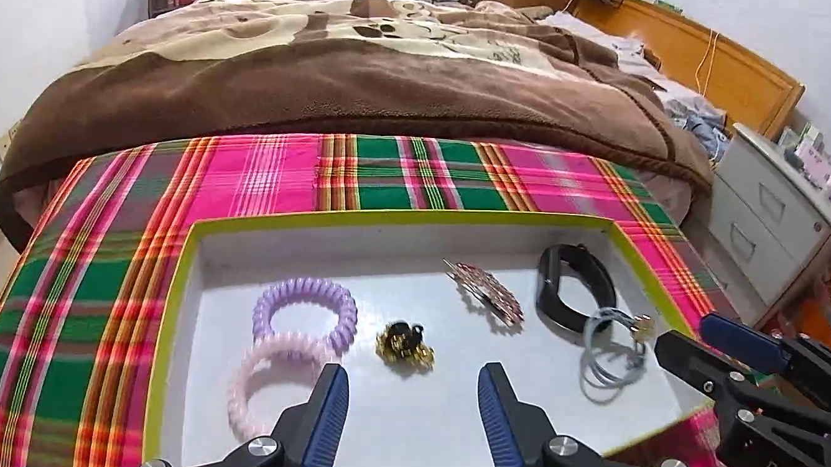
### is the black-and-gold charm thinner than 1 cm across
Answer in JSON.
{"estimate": false}

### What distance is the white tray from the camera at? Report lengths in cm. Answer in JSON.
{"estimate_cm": 15.5}

